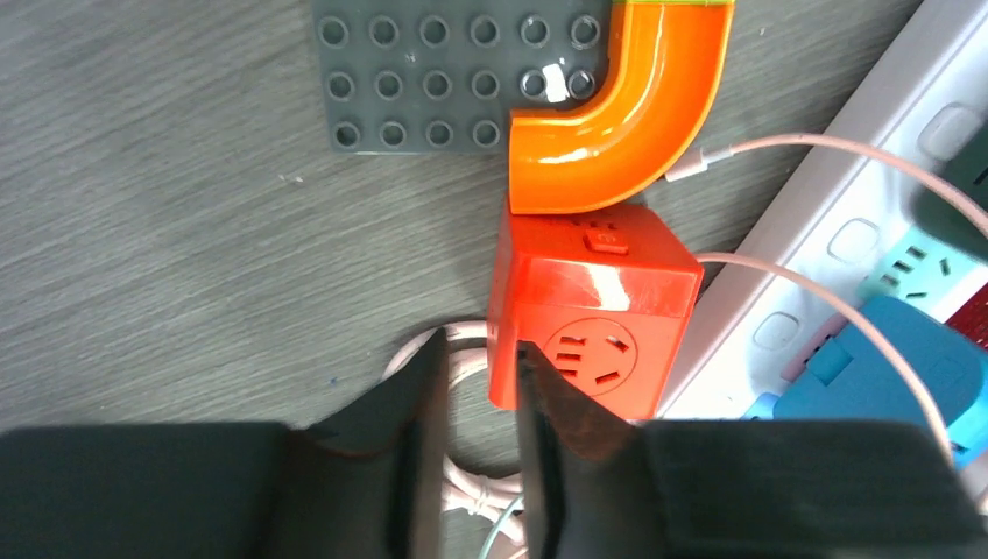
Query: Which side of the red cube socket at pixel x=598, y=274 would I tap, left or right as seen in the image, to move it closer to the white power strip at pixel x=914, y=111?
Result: left
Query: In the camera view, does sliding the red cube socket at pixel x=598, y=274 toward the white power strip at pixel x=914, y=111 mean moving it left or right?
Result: right
